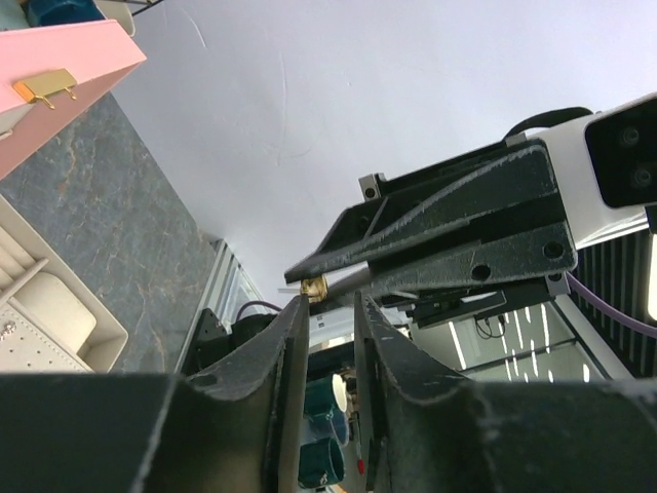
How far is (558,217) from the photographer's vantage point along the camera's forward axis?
7.01 inches

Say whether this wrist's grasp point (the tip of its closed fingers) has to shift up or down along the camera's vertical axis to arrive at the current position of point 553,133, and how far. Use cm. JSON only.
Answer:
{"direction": "up", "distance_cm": 7.2}

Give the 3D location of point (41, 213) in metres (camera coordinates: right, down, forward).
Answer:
(-0.327, -0.039, 0.445)

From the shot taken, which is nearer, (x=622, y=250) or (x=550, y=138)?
(x=550, y=138)

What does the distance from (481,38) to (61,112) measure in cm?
63.4

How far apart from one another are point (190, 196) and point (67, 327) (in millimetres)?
494

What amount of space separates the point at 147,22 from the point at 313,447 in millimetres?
852

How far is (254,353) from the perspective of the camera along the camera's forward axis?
0.089 meters

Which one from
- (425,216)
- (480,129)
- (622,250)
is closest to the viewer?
(425,216)

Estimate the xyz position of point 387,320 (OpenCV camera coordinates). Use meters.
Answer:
(0.015, 0.021, 0.115)

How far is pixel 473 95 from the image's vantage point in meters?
0.714

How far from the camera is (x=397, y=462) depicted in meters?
0.064

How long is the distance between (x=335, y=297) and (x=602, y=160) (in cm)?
13.6

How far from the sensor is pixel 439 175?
7.90 inches

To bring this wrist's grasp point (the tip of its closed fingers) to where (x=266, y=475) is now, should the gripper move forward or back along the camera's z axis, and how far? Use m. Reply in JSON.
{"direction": "back", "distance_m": 0.074}

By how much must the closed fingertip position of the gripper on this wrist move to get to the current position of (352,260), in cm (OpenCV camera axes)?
(0.9, -1.4, 1.2)

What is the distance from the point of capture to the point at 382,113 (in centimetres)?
72.9

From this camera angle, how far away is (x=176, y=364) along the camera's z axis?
58.4 cm

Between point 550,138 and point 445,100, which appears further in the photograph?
point 445,100

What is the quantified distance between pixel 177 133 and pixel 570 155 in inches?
27.32

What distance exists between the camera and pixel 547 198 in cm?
17.9

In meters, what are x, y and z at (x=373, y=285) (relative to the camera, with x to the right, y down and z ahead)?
(0.016, 0.015, 0.164)

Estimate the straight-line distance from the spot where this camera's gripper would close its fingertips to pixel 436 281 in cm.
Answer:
5.0

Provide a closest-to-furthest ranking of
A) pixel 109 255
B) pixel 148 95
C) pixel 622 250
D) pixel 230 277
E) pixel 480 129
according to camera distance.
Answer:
pixel 109 255
pixel 148 95
pixel 480 129
pixel 230 277
pixel 622 250

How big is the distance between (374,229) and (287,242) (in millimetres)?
704

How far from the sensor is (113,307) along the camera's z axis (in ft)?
1.647
